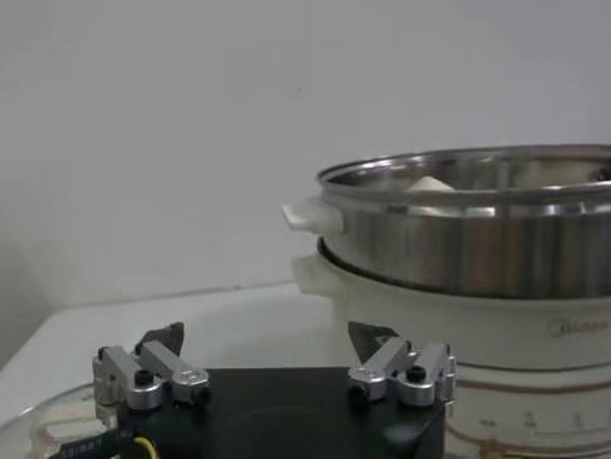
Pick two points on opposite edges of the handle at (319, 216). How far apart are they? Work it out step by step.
Physical size ≈ 5.2 cm
Endpoints: (284, 216), (342, 216)
Size in pixels = 342 - 284 = 58 px
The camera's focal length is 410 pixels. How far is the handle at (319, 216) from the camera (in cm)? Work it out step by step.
Distance = focal length · physical size / size in pixels = 410 · 5.2 / 58 = 36.8 cm
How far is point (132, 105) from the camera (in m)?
0.636
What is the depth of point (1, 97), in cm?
62.2
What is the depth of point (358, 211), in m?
0.321
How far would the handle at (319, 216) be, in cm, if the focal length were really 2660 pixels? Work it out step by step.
Distance = focal length · physical size / size in pixels = 2660 · 5.2 / 58 = 238.5 cm
